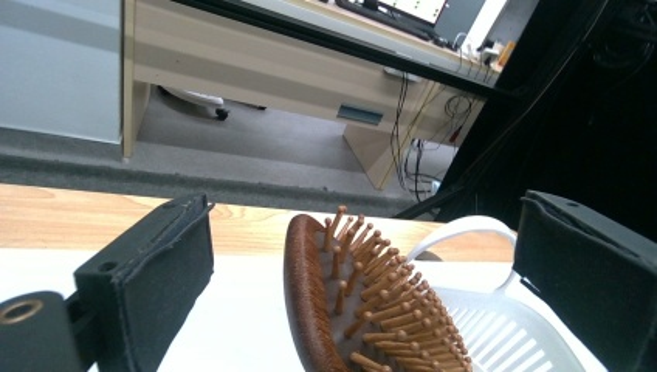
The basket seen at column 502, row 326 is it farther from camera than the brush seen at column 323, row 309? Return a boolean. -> true
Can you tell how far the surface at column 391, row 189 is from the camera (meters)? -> Roughly 1.813 m from the viewpoint.
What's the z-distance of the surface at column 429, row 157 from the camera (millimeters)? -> Close to 1786 mm.
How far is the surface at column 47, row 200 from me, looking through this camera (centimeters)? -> The surface at column 47, row 200 sits about 31.3 cm away.
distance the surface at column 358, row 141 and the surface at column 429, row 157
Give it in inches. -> My estimate is 16.7 in.
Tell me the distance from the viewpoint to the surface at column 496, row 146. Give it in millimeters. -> Roughly 1315 mm from the viewpoint.
